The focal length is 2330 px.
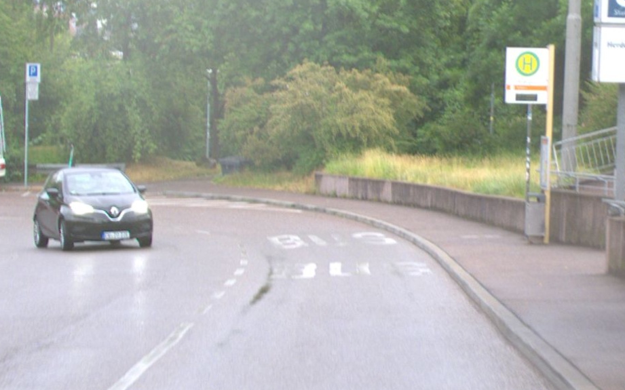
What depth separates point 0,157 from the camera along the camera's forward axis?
231ft

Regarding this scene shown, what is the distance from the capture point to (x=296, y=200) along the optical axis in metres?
58.1

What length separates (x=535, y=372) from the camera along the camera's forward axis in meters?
17.5

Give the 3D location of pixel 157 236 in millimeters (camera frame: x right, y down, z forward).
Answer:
(-2957, 777, 44369)

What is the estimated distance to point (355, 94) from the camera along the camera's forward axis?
63392 mm

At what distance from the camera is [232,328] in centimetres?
2257

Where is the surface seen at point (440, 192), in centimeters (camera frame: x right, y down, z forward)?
(294, -4, 5333)

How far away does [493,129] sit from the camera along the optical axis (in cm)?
7536

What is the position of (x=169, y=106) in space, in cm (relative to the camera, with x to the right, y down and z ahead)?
(-450, -279, 7372)

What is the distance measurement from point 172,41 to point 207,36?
5.68 meters

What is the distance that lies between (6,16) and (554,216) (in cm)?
3886

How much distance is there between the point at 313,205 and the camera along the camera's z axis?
186 ft

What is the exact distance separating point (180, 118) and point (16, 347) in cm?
5429

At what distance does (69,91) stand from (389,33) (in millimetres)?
15505

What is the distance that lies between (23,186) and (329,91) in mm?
12137

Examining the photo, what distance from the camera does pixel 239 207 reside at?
58373 mm

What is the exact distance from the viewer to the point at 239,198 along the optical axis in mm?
61687
